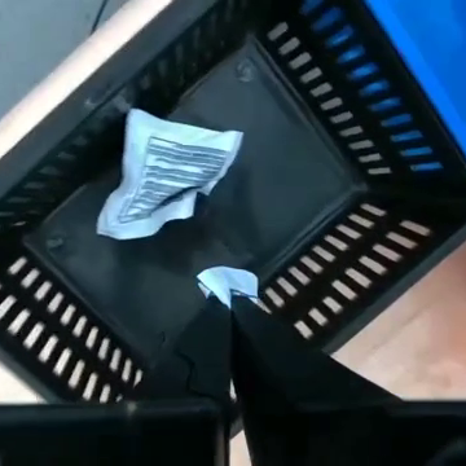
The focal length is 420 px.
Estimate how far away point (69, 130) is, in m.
0.117
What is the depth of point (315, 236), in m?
0.179
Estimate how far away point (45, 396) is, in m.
0.131
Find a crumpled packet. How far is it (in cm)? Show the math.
Location: (161, 174)
Endpoints: (154, 234), (185, 124)
Size in pixels = √((185 − 154)² + (234 − 124)²) = 114 px
Physical size ≈ 4.4 cm
Depth = focal length × physical size ÷ size in pixels = 420 × 4.4 ÷ 114 = 16.2 cm
